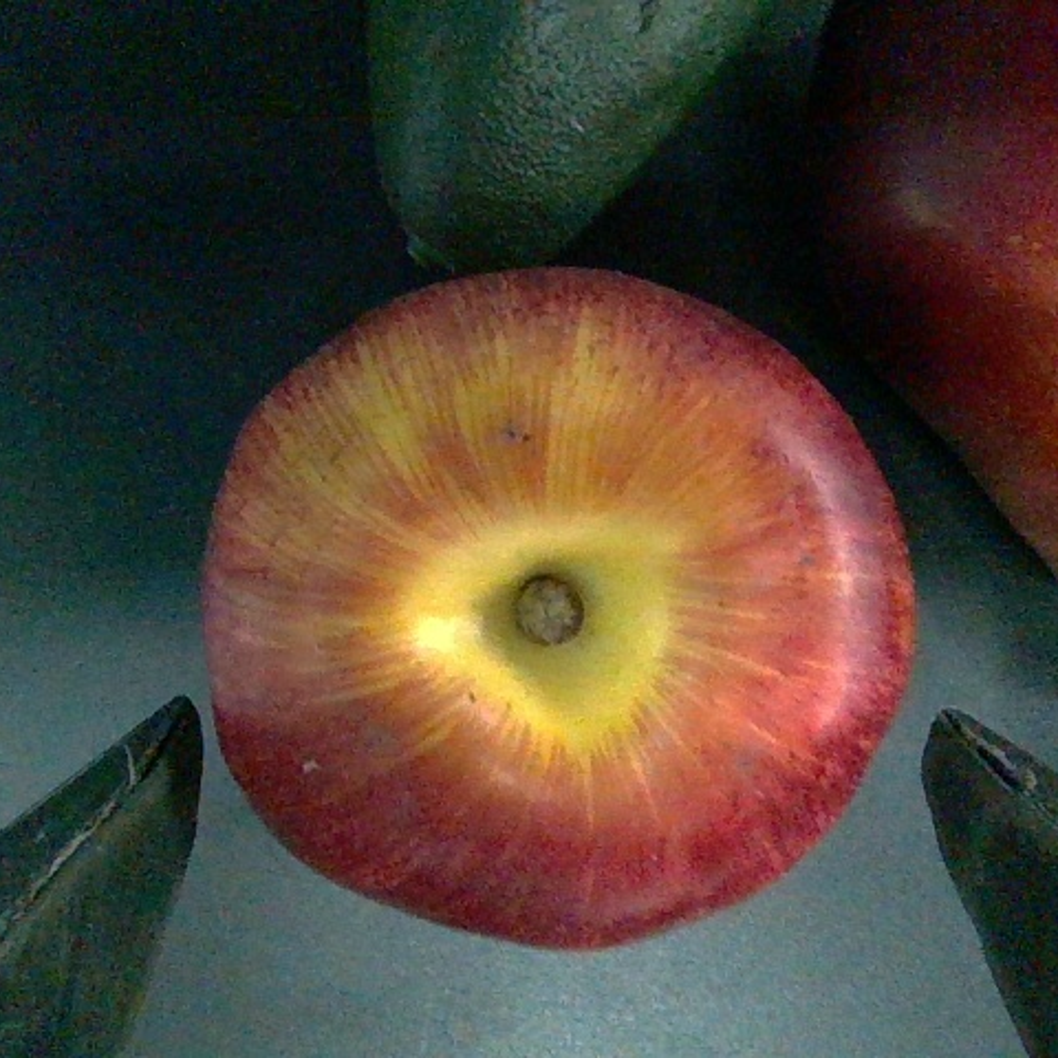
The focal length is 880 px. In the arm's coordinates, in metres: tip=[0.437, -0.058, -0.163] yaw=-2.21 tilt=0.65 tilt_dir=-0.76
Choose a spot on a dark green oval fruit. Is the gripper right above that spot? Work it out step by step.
Dark green oval fruit: pixel (534, 111)
Spot straight below the gripper: (558, 736)
Error right in the image ≈ -0.005 m
Error up in the image ≈ 0.074 m
Image right, in the arm's axes = (cos(yaw), sin(yaw)) = (cos(-2.21), sin(-2.21)) = (-0.597, -0.803)
Image up, in the arm's axes = (-sin(yaw), cos(yaw)) = (0.803, -0.597)
Move = error right × image right + error up × image up = -0.005 × (-0.597, -0.803) + 0.074 × (0.803, -0.597) = (0.062, -0.040) m
Target = tip + move = (0.437, -0.058) + (0.062, -0.040) = (0.499, -0.098) m
Length of the move = √(0.062² + (-0.040)²) = 0.074 m
Lined up (within 0.02 m)? 0.074 ≥ 0.02, so no
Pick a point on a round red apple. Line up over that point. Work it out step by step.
Round red apple: pixel (556, 609)
Spot straight below the gripper: (558, 736)
Error right in the image ≈ -0.004 m
Error up in the image ≈ 0.014 m
Image right, in the arm's axes = (cos(yaw), sin(yaw)) = (cos(-2.21), sin(-2.21)) = (-0.597, -0.803)
Image up, in the arm's axes = (-sin(yaw), cos(yaw)) = (0.803, -0.597)
Move = error right × image right + error up × image up = -0.004 × (-0.597, -0.803) + 0.014 × (0.803, -0.597) = (0.014, -0.005) m
Target = tip + move = (0.437, -0.058) + (0.014, -0.005) = (0.451, -0.063) m
Length of the move = √(0.014² + (-0.005)²) = 0.015 m
Lined up already (within 0.02 m)? 0.015 < 0.02, so yes
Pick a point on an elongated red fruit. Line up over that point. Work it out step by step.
Elongated red fruit: pixel (1041, 289)
Spot straight below the gripper: (558, 736)
Error right in the image ≈ 0.057 m
Error up in the image ≈ 0.054 m
Image right, in the arm's axes = (cos(yaw), sin(yaw)) = (cos(-2.21), sin(-2.21)) = (-0.597, -0.803)
Image up, in the arm's axes = (-sin(yaw), cos(yaw)) = (0.803, -0.597)
Move = error right × image right + error up × image up = 0.057 × (-0.597, -0.803) + 0.054 × (0.803, -0.597) = (0.009, -0.078) m
Target = tip + move = (0.437, -0.058) + (0.009, -0.078) = (0.446, -0.136) m
Length of the move = √(0.009² + (-0.078)²) = 0.079 m
Lined up already (within 0.02 m)? 0.079 ≥ 0.02, so no
